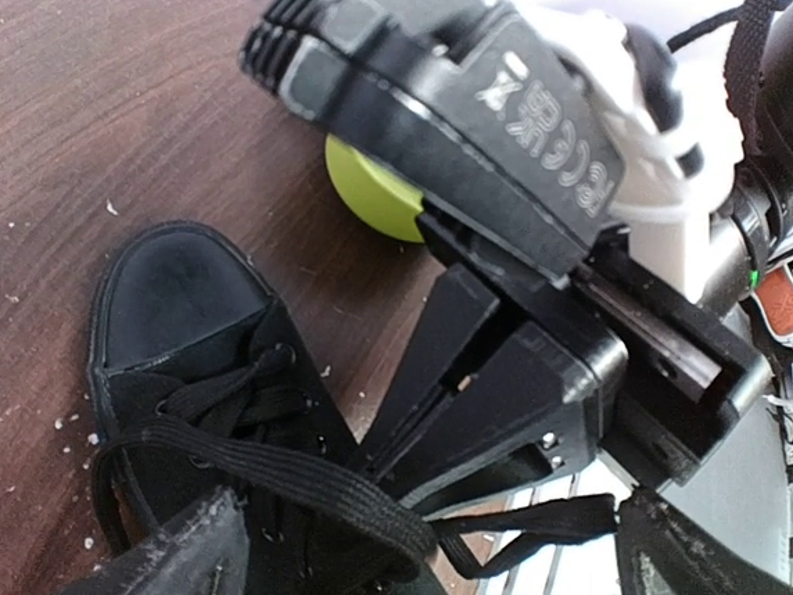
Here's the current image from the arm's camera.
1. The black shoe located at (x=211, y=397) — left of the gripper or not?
yep
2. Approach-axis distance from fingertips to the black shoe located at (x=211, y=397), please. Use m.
roughly 0.040 metres
